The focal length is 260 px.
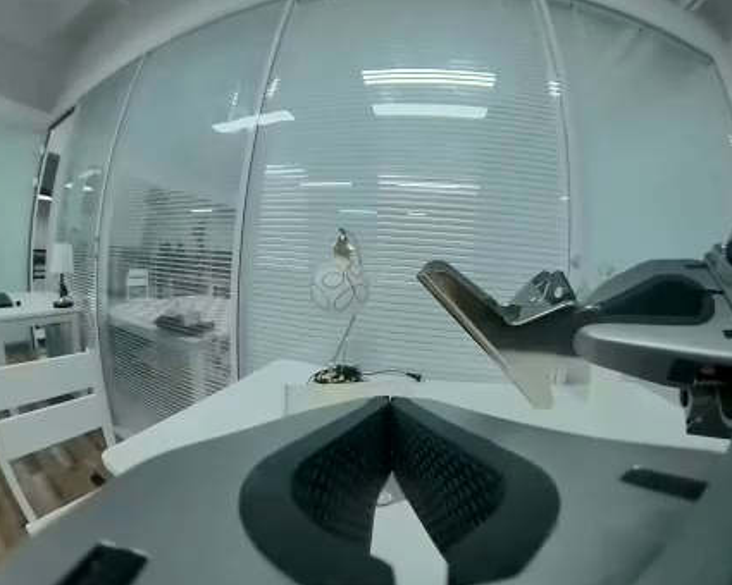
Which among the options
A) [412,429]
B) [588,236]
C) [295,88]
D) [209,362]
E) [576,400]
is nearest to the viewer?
[412,429]

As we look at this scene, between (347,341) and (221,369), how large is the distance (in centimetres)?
56.3

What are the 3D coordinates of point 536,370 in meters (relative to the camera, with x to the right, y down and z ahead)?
(0.114, 0.056, 0.154)

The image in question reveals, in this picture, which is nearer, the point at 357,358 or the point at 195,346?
the point at 357,358

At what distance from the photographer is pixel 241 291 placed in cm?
89.8

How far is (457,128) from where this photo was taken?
688 millimetres

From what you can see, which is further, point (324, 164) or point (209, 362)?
point (209, 362)

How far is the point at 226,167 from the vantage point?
88.2 centimetres

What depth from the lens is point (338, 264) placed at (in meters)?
0.535

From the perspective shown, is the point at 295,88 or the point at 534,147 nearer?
the point at 534,147

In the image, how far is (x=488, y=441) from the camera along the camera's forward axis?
0.068m

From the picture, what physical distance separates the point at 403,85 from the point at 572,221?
2.317ft

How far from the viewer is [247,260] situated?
2.906ft

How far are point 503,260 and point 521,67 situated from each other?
69.5 centimetres

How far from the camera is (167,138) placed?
0.960 m

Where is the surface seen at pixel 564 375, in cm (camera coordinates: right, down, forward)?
(58.4, 26.4, 64.3)

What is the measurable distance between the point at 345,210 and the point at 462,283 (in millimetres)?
710

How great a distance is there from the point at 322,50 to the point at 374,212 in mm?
713

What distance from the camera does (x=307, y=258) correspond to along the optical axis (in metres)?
0.833

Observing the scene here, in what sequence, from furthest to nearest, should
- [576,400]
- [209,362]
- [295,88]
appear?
1. [209,362]
2. [295,88]
3. [576,400]

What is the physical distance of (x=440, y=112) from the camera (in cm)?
69.5

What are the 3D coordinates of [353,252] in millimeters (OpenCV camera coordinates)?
(-27, -89, 566)

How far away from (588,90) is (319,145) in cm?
97.8
